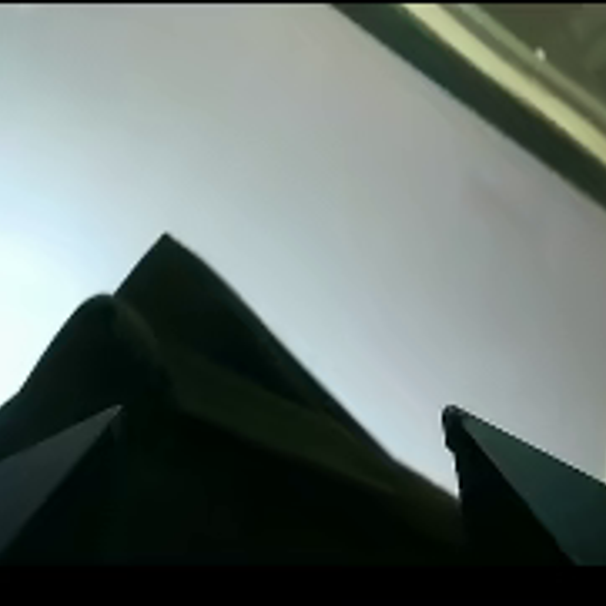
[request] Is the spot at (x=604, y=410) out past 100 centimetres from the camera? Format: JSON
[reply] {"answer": false}
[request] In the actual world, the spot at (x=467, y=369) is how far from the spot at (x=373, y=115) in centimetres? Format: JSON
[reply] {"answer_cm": 18.7}
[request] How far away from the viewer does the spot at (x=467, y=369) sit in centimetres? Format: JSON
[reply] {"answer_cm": 50.5}
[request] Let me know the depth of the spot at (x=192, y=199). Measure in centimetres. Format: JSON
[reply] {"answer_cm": 45.9}
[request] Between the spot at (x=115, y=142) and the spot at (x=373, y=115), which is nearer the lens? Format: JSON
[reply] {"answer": "spot at (x=115, y=142)"}
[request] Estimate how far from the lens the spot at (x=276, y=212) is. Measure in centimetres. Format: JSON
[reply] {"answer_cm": 48.7}
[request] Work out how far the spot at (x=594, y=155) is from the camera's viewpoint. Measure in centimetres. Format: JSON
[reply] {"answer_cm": 66.7}
